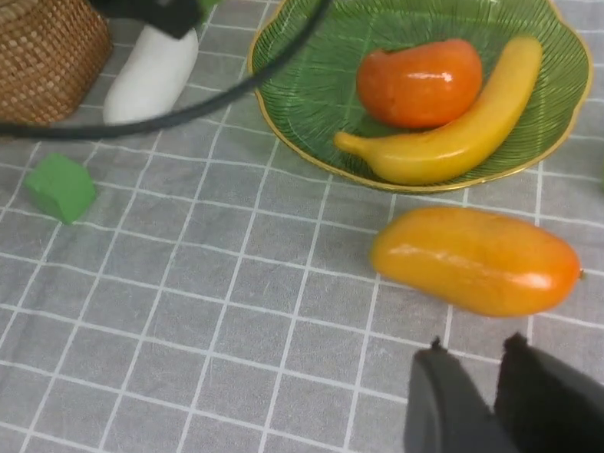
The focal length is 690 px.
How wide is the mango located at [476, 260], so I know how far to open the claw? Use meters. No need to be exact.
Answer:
0.06 meters.
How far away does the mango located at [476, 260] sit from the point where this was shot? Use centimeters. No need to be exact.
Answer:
42 centimeters.
